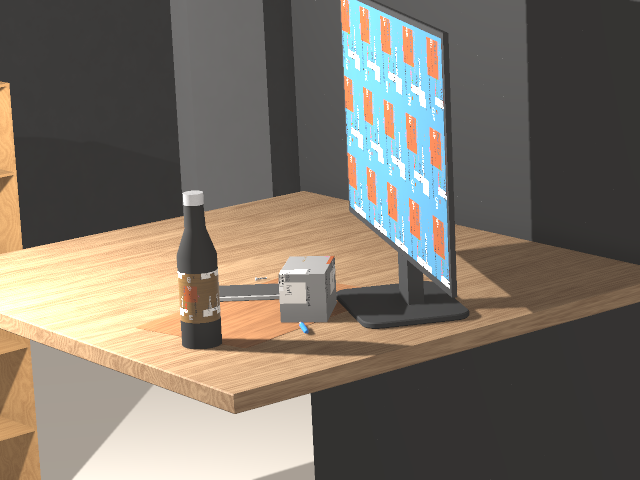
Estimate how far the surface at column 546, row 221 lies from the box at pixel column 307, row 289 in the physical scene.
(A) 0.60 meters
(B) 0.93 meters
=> A
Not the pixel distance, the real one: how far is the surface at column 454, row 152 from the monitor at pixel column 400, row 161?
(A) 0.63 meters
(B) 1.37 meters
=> A
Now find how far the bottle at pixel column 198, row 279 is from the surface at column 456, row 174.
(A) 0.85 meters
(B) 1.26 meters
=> A
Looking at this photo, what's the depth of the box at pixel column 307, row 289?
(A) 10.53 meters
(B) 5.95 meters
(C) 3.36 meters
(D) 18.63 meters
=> C
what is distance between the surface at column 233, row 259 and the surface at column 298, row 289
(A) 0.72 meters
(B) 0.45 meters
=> B
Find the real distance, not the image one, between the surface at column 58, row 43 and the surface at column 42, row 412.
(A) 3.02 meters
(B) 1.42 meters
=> B
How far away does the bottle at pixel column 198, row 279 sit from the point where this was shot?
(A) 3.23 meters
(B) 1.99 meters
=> A
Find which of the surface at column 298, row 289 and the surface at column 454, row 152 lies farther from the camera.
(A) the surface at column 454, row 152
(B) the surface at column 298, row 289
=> A
